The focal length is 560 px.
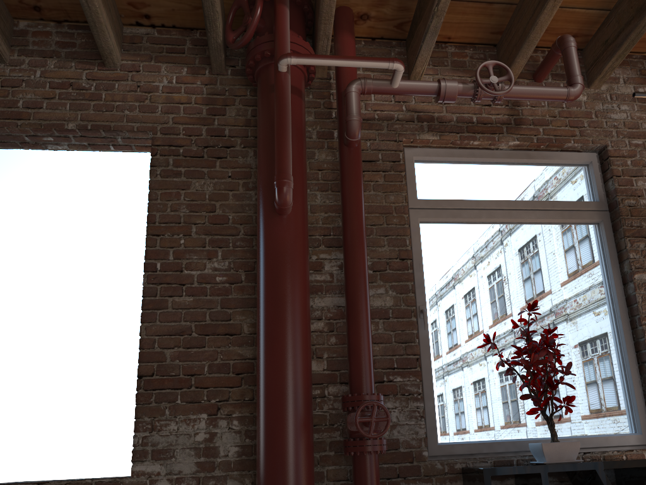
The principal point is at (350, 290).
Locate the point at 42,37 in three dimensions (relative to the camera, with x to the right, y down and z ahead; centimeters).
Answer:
(-175, -143, 314)

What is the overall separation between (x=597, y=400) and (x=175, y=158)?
268cm

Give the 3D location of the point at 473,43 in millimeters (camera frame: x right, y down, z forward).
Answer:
(765, -1555, 3500)

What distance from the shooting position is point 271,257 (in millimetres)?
2641

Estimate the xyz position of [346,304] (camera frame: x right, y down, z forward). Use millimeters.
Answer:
(-23, 65, 2722)

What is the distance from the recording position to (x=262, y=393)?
249 centimetres

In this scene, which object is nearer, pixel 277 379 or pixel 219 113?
pixel 277 379

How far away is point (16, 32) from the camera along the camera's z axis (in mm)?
3128

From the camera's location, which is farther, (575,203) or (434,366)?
(575,203)

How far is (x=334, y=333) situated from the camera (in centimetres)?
289

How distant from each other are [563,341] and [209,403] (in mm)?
1951

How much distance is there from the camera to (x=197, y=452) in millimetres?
2634

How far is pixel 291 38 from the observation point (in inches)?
115

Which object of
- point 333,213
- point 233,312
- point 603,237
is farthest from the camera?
point 603,237

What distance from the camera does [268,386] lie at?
2.48 metres

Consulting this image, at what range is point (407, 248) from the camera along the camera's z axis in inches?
121

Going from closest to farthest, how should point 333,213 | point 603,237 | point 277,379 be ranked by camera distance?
point 277,379 → point 333,213 → point 603,237

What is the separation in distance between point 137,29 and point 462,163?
6.79 feet

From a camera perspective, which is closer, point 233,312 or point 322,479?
point 322,479

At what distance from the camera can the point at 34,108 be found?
3.01 meters

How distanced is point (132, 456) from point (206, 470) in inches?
13.6

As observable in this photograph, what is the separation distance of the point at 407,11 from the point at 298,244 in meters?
1.61

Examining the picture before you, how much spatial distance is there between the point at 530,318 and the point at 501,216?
2.31 ft
